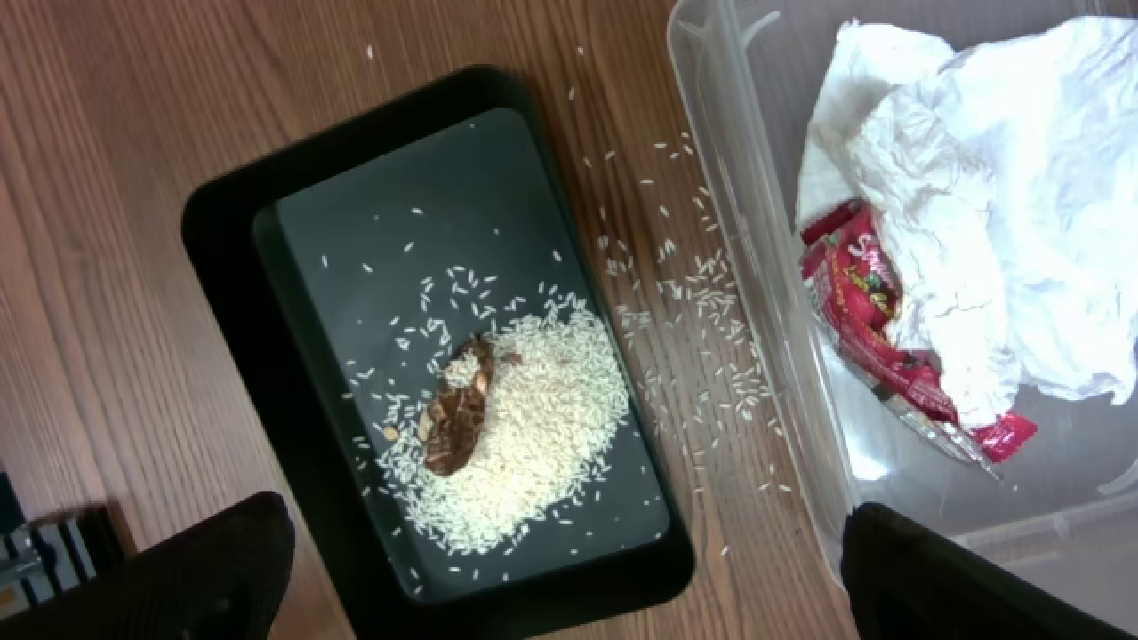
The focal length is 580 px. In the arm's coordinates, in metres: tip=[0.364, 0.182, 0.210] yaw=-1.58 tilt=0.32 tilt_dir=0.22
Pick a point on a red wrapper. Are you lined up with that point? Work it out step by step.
Red wrapper: at (847, 272)
Going straight down, the gripper lands at: (601, 329)
Error right in the image ≈ 0.114 m
Error up in the image ≈ 0.032 m
Image right, in the arm's axes = (cos(yaw), sin(yaw)) = (cos(-1.58), sin(-1.58)) = (-0.009, -1.000)
Image up, in the arm's axes = (-sin(yaw), cos(yaw)) = (1.000, -0.009)
Move = error right · image right + error up · image up = 0.114 · (-0.009, -1.000) + 0.032 · (1.000, -0.009) = (0.031, -0.114) m
New position = tip + move = (0.364, 0.182) + (0.031, -0.114) = (0.395, 0.068) m
Distance to move = √(0.031² + (-0.114)²) = 0.118 m
Lined up (within 0.02 m)? 0.118 ≥ 0.02, so no
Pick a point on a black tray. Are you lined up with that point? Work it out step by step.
Black tray: at (317, 203)
Going straight down, the gripper lands at: (601, 329)
Error right in the image ≈ -0.155 m
Error up in the image ≈ 0.065 m
Image right, in the arm's axes = (cos(yaw), sin(yaw)) = (cos(-1.58), sin(-1.58)) = (-0.009, -1.000)
Image up, in the arm's axes = (-sin(yaw), cos(yaw)) = (1.000, -0.009)
Move = error right · image right + error up · image up = -0.155 · (-0.009, -1.000) + 0.065 · (1.000, -0.009) = (0.066, 0.154) m
New position = tip + move = (0.364, 0.182) + (0.066, 0.154) = (0.430, 0.336) m
Distance to move = √(0.066² + 0.154²) = 0.168 m
Lined up (within 0.02 m)? 0.168 ≥ 0.02, so no
